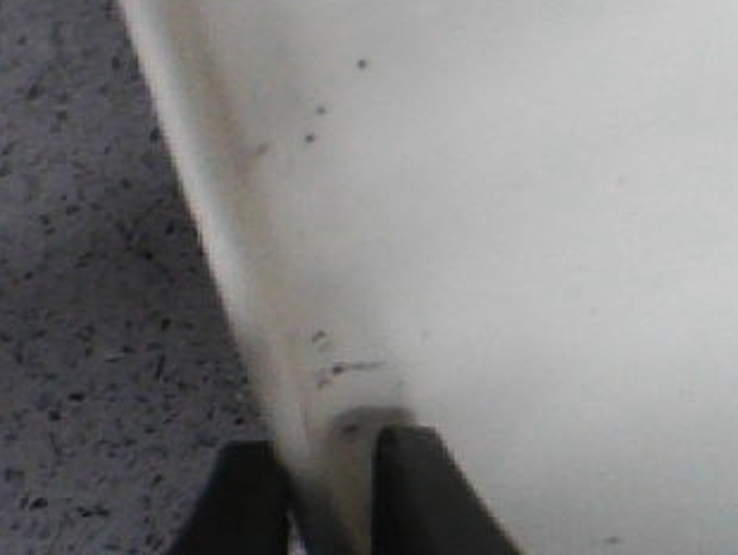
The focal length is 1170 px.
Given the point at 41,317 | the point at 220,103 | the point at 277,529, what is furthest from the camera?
the point at 41,317

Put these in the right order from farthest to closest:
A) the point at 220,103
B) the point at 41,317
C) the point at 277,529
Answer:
the point at 41,317, the point at 220,103, the point at 277,529

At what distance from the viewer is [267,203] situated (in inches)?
5.84

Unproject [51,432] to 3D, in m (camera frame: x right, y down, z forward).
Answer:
(-0.063, 0.031, 0.235)

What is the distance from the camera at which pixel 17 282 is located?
0.235 m

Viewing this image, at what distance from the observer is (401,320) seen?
0.143 meters

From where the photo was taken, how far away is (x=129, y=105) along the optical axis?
239 mm

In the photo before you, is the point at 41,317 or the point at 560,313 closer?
the point at 560,313

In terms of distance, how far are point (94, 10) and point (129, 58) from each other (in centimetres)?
1.2

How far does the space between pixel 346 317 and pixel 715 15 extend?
5.7cm

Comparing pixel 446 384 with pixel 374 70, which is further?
pixel 446 384

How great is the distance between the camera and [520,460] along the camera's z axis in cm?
14.7

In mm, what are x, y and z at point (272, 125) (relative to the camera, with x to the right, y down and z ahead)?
(-12, -19, 148)

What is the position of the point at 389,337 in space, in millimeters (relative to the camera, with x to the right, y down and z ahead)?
(3, 7, 143)

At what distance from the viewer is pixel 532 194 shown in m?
0.104

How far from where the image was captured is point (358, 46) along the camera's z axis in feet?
0.330

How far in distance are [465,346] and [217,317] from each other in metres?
0.105

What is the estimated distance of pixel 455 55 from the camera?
0.101 metres

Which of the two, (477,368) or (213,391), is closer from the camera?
(477,368)

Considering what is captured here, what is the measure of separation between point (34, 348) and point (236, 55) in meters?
0.112

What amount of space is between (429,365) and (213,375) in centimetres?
10.2

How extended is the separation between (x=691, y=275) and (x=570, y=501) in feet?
0.169

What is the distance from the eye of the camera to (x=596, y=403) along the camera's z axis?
14.7cm
